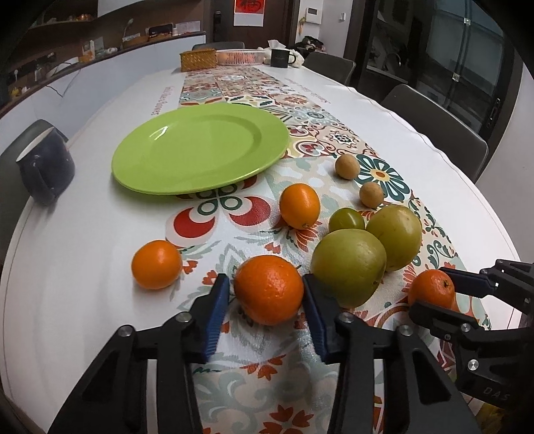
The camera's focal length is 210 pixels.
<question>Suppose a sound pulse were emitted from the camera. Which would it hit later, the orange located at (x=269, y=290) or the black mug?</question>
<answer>the black mug</answer>
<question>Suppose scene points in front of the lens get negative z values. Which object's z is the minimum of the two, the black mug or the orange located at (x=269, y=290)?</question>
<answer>the black mug</answer>
